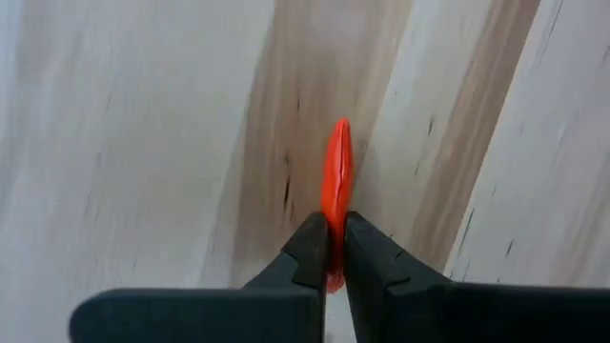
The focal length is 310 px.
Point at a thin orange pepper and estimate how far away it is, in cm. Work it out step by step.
Location: (337, 182)
Edge pixels: (329, 291), (342, 119)
Size in pixels = √((342 − 329)² + (291 − 119)²) = 172 px
Physical size ≈ 5.6 cm
Depth = focal length × physical size / size in pixels = 310 × 5.6 / 172 = 10.1 cm
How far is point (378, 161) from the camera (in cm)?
10.8
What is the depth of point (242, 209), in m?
0.106
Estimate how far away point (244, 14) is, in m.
0.097
